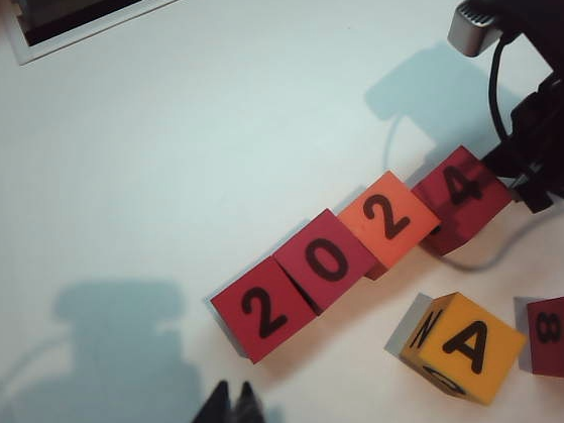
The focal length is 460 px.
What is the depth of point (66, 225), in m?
0.369
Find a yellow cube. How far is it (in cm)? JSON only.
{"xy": [461, 346], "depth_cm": 28.8}
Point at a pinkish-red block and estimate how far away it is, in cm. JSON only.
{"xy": [461, 190], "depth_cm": 31.2}
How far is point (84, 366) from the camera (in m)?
0.339
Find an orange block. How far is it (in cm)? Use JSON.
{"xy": [386, 217], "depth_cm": 31.2}
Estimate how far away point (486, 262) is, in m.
0.352
